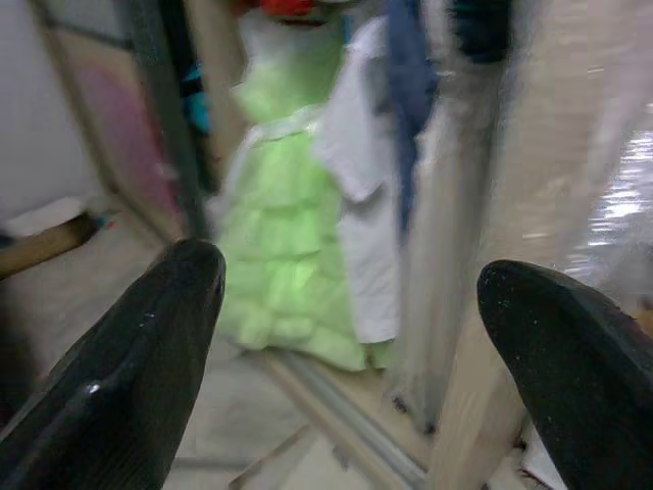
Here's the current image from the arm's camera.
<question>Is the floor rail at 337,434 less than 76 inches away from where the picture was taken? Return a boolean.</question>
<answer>True</answer>
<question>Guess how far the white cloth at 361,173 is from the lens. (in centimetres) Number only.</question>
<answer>54.9</answer>
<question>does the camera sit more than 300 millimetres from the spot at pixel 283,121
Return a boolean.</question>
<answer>True</answer>
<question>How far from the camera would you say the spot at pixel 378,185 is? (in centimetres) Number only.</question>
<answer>56.4</answer>
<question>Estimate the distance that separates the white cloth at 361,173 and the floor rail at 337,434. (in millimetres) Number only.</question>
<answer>619</answer>
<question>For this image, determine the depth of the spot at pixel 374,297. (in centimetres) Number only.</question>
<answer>67.2</answer>
